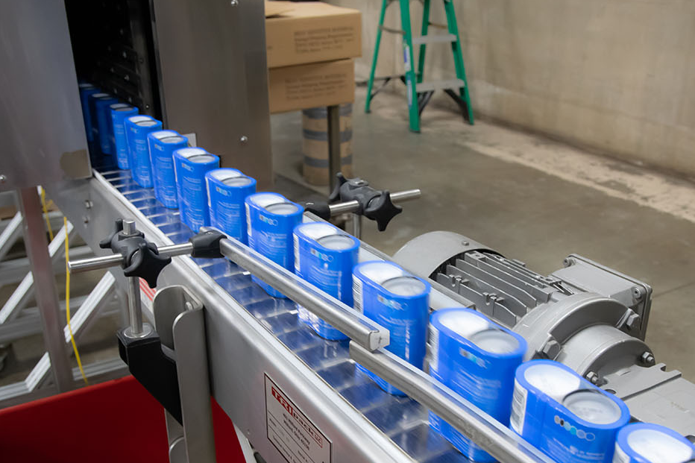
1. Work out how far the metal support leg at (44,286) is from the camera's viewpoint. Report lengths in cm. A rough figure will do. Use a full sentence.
Seen from the camera, the metal support leg at (44,286) lies at a depth of 161 centimeters.
